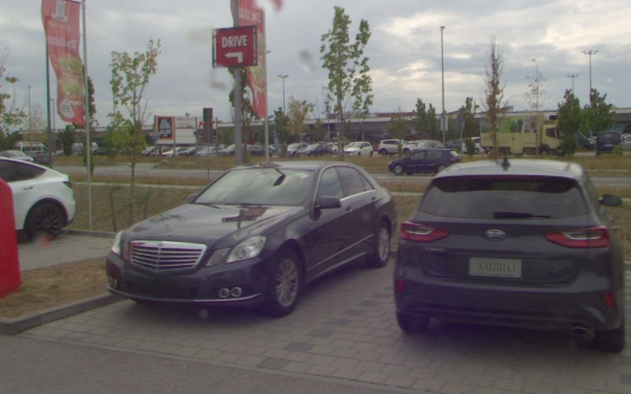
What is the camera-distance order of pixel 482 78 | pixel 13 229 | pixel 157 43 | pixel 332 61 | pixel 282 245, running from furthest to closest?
pixel 482 78 → pixel 157 43 → pixel 332 61 → pixel 13 229 → pixel 282 245

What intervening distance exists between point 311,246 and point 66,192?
7.67m

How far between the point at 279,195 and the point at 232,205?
7.79ft

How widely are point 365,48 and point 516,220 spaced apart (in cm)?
993

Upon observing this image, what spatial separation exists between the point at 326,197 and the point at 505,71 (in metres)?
16.3

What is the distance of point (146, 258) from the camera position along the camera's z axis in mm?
5677

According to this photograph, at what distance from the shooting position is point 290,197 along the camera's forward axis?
8.81 meters

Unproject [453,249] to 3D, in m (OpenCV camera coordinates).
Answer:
(1.01, 0.36, 4.40)

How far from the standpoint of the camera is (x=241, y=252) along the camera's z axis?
5.60m

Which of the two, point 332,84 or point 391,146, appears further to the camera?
point 391,146

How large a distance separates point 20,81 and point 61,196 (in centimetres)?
1184

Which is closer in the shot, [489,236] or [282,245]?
[489,236]

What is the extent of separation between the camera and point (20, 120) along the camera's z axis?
22.4 metres

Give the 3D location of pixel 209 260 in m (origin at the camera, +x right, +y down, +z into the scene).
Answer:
(-0.93, 0.54, 5.46)

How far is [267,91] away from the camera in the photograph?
1649 cm

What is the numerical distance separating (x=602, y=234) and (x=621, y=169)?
118ft

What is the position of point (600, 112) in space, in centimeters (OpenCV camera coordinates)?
(2741, -777, 5633)

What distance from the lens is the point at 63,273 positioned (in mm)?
7838

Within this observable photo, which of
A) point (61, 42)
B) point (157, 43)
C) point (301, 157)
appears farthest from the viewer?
point (301, 157)

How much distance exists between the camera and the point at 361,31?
43.8 feet

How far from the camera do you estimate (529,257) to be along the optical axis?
4.15 m

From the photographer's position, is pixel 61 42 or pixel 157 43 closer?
pixel 157 43

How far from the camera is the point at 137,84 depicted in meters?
17.2
